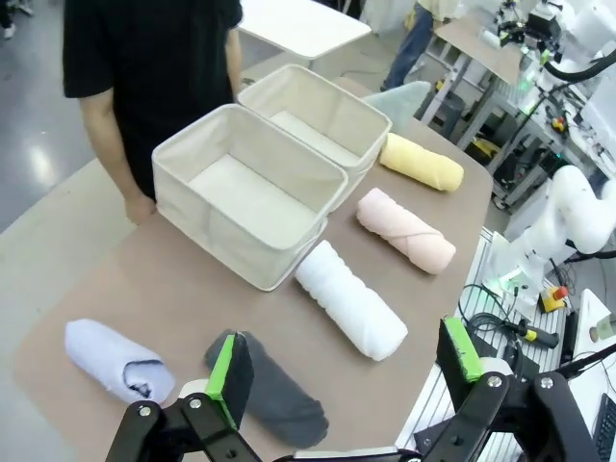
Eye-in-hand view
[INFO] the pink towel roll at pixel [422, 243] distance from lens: 67 cm.
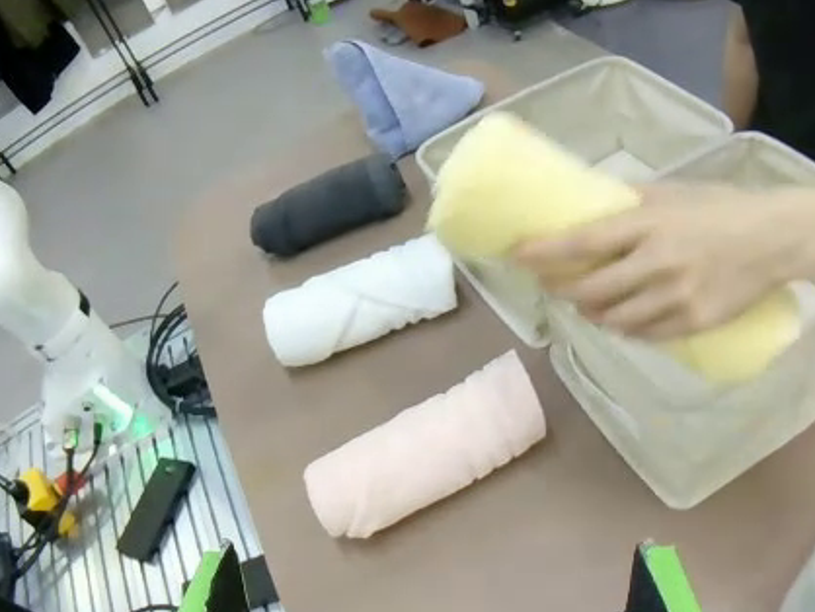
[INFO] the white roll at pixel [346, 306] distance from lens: 73 cm.
